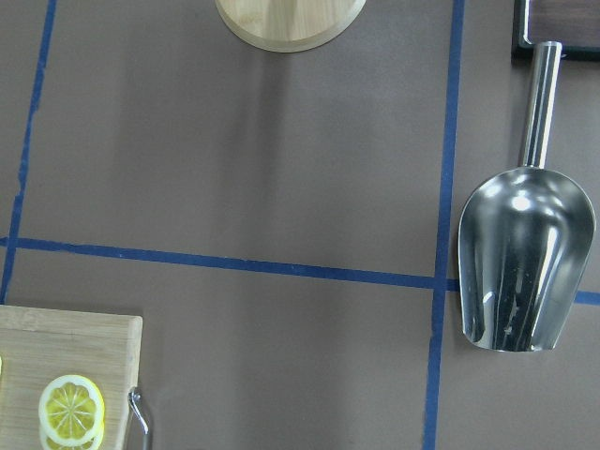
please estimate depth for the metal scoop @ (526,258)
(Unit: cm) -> 33.3
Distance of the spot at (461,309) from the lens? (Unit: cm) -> 36.4
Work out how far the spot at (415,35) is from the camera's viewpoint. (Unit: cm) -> 39.4
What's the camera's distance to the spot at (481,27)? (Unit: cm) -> 38.8
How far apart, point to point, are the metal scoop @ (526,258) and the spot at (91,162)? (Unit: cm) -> 39.4
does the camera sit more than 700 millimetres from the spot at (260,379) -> no
